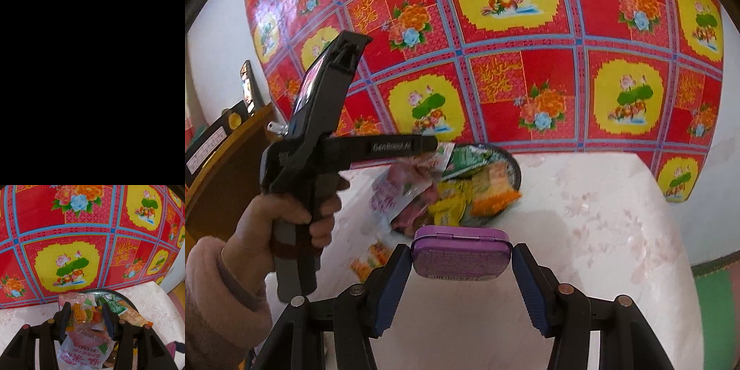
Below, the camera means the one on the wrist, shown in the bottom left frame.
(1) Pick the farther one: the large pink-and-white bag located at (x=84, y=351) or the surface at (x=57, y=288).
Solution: The surface at (x=57, y=288).
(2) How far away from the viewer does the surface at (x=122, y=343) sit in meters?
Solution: Approximately 0.050 m.
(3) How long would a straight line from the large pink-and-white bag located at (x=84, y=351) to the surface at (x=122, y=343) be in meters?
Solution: Approximately 0.067 m.
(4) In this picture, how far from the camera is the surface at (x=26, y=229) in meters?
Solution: Approximately 0.077 m.
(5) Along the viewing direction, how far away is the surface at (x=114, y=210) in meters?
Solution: Approximately 0.099 m.
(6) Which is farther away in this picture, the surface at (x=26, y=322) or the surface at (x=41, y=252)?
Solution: The surface at (x=26, y=322).
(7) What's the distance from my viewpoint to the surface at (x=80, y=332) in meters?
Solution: Approximately 0.098 m.
